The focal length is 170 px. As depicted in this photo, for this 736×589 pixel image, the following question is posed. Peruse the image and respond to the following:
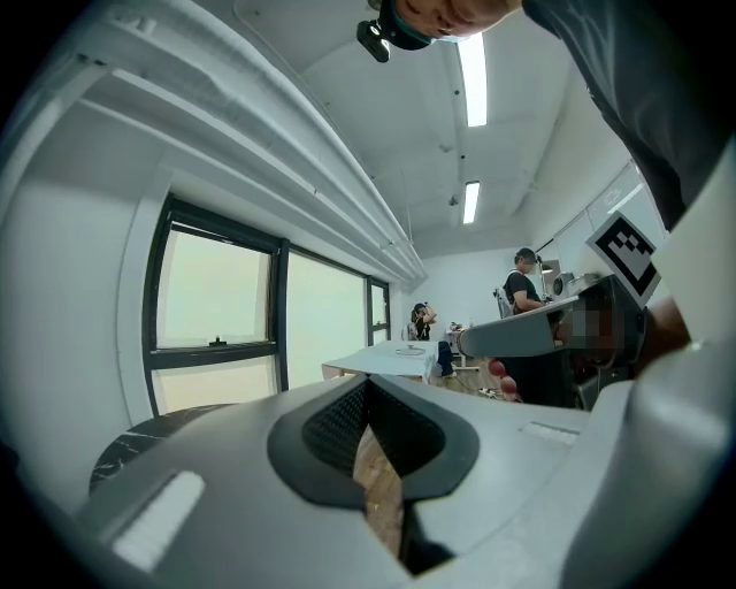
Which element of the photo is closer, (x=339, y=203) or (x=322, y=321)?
(x=339, y=203)

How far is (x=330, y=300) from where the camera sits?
6.600 feet

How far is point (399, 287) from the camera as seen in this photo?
360.8 cm

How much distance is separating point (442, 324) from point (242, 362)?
12.353 ft

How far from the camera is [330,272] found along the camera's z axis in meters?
2.070

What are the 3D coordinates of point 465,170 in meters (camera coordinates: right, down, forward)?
(1.628, -1.969, 2.300)

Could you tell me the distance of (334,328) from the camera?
2.009m

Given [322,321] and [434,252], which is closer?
[322,321]

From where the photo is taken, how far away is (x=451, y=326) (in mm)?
3032

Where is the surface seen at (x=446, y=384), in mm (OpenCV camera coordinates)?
(1230, 1462, 2323)

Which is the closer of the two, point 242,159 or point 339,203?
point 242,159

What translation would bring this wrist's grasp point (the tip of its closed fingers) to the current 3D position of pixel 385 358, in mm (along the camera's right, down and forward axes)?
(167, 572, 1396)

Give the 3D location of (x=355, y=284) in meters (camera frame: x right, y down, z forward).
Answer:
(-0.162, -0.077, 2.601)

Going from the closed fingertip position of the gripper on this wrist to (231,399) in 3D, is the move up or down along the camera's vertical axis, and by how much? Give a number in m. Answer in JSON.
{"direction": "down", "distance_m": 0.701}

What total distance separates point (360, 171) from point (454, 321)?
3.603m

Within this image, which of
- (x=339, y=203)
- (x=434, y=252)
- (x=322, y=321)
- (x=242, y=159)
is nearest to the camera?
(x=242, y=159)

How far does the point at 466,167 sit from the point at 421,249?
2.312 m

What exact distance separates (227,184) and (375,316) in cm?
277.5

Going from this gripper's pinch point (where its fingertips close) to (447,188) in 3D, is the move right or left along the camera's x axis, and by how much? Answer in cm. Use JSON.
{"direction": "right", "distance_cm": 144.7}

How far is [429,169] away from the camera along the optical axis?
7.499ft

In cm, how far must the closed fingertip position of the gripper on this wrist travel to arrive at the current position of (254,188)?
123.8

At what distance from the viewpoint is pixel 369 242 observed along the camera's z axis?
2.093 m

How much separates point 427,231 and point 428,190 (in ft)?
5.311

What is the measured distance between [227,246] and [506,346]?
1.435 metres

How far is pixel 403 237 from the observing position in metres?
1.955

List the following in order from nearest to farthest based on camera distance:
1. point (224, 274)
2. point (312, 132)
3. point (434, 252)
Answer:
point (312, 132)
point (224, 274)
point (434, 252)

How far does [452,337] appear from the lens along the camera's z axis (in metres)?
2.923
